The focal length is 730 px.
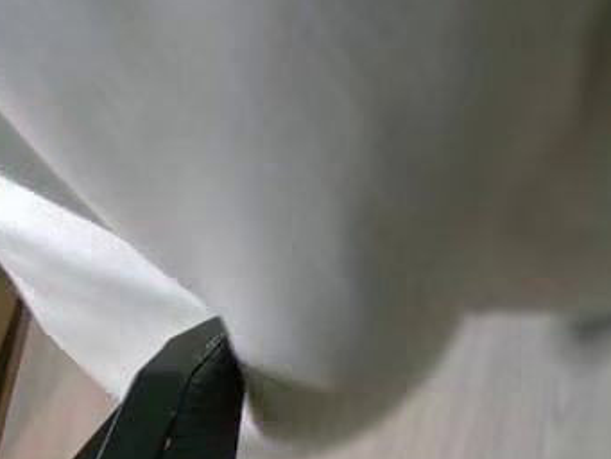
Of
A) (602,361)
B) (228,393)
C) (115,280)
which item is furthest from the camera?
(602,361)

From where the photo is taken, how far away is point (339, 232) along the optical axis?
0.078 metres

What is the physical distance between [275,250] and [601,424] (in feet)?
1.651

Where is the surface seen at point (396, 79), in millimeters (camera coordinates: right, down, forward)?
(8, -14, 68)

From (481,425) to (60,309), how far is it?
508 millimetres

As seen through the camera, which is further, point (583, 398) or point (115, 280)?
point (583, 398)

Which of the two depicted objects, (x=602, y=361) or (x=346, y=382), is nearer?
(x=346, y=382)

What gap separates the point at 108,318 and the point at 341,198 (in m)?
0.088

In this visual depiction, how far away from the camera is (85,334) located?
160 mm

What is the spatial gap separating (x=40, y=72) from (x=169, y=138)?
0.53 inches

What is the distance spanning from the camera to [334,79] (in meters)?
0.068

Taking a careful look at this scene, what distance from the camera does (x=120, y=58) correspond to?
0.239 ft

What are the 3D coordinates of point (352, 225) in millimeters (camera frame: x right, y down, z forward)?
(5, 0, 78)

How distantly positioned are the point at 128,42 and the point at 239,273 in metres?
0.028

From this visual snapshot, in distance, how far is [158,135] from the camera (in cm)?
7.6

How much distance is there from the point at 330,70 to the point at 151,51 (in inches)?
0.67

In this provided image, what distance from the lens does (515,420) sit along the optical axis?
0.577 metres

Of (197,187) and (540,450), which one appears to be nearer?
(197,187)

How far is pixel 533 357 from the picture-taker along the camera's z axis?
577 millimetres

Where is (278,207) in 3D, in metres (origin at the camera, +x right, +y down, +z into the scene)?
(-0.003, -0.002, 0.077)

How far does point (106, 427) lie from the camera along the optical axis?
8.2 centimetres

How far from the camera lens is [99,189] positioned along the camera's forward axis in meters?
0.084

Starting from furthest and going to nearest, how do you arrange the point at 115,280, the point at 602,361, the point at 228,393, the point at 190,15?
the point at 602,361 → the point at 115,280 → the point at 228,393 → the point at 190,15
